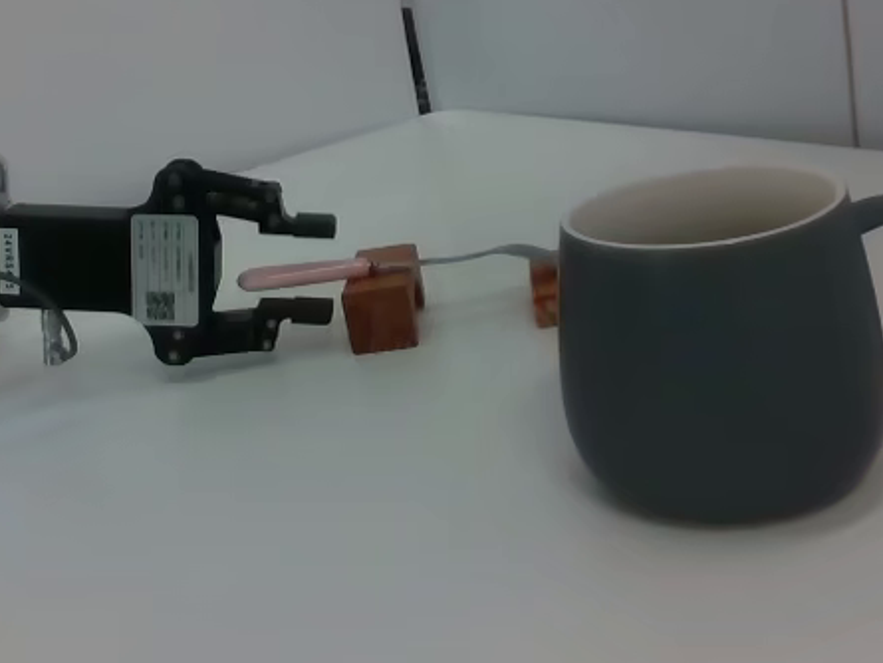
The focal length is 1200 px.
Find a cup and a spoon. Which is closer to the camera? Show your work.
Cup: at (717, 348), depth ≈ 32.7 cm
Spoon: at (332, 268), depth ≈ 53.8 cm
Depths: 32.7 < 53.8
Closer to the camera: cup
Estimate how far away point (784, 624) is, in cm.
30.3
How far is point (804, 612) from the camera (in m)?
0.30
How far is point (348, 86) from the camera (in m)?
0.98
